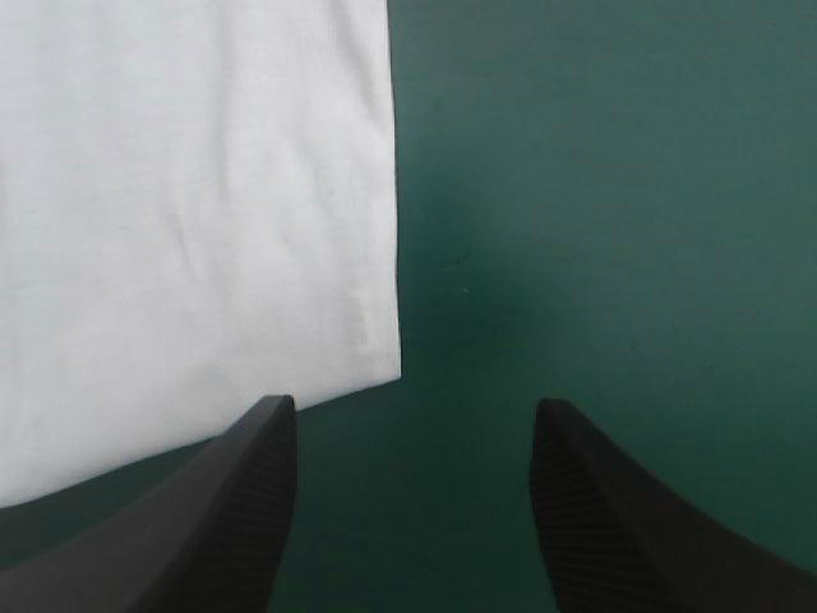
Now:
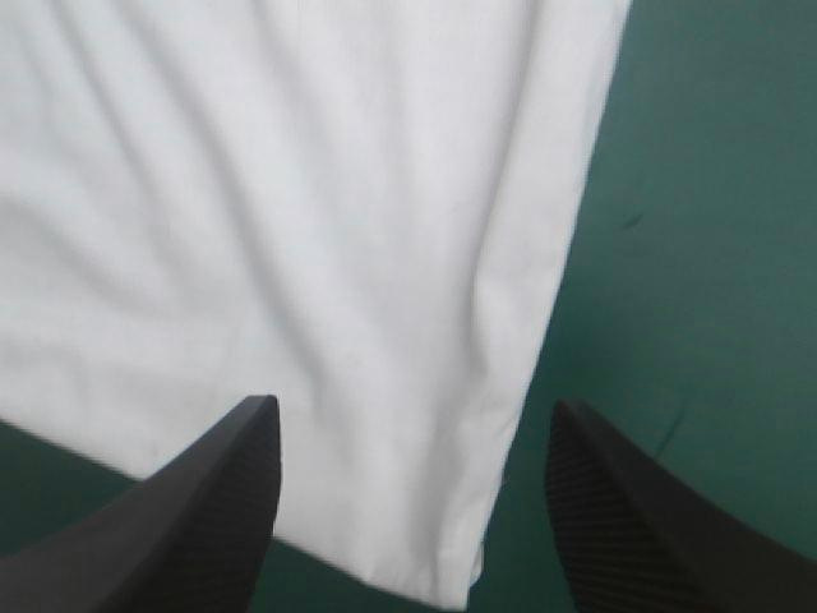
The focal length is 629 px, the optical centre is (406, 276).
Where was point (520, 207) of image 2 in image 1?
[337, 283]
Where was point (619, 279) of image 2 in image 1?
[452, 342]
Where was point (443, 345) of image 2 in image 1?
hidden
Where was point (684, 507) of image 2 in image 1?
on the gripper
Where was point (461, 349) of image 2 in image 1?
hidden
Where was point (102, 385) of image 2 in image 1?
out of view
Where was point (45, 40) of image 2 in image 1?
out of view
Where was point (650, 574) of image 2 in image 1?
on the gripper
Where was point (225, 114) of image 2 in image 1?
out of view
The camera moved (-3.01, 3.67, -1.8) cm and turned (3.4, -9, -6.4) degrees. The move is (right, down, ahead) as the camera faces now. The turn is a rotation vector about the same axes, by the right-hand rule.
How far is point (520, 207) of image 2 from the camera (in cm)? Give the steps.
In image 1: (337, 283)
Lens distortion: small
Without the rotation = (337, 283) rotated by (-3.4, 9, 6.4) degrees = (433, 318)
Disparity in y = 318 − 207 = 111 px
Pixels from centre = 318 − 276 = 42 px
Depth = (focal length × move down − pixels from centre × move ahead) / disparity = (629 × 3.67 − 42 × (-1.8)) / 111 = (2308.43 − (-75.6)) / 111 = 2384.03 / 111 = 21.5 cm
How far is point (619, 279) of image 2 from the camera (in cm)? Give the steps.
In image 1: (452, 342)
Lens distortion: small
Without the rotation = (452, 342) rotated by (-3.4, 9, 6.4) degrees = (544, 393)
Disparity in y = 393 − 279 = 114 px
Pixels from centre = 393 − 276 = 117 px
Depth = (focal length × move down − pixels from centre × move ahead) / disparity = (629 × 3.67 − 117 × (-1.8)) / 114 = (2308.43 − (-210.6)) / 114 = 2519.03 / 114 = 22.1 cm
